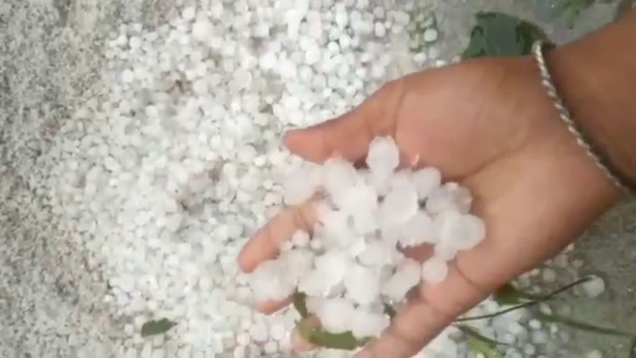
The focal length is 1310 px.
Work out how far the white ice pellet at (398,204) is from the camera's viewpoint. Measure in cm.

47.6 cm.

At what distance from the camera does the silver bracelet appear (cm)?

45.2 cm.

Less than 40 cm from the camera: is that where the spot at pixel (359,12) is?

No.

I want to know how far the spot at pixel (130,41) is from the camera. Measure in cm.

58.3 cm.

